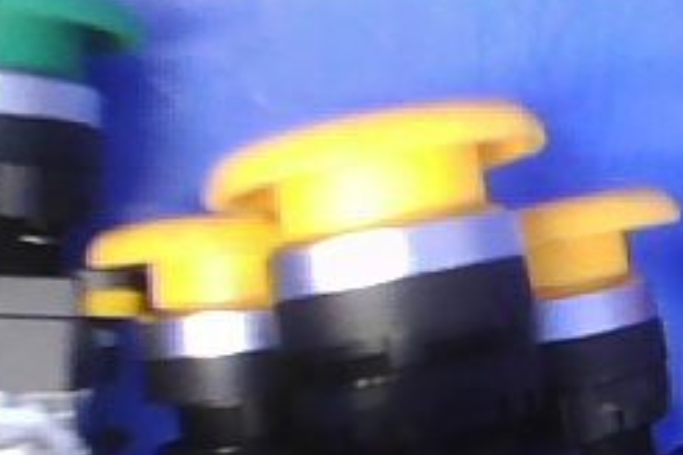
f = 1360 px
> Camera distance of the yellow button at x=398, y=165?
I'd say 0.139 m.
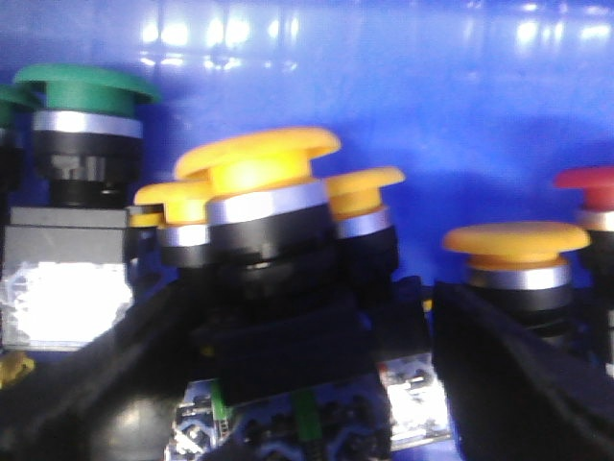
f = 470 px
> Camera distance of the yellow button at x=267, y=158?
I'd say 0.097 m.
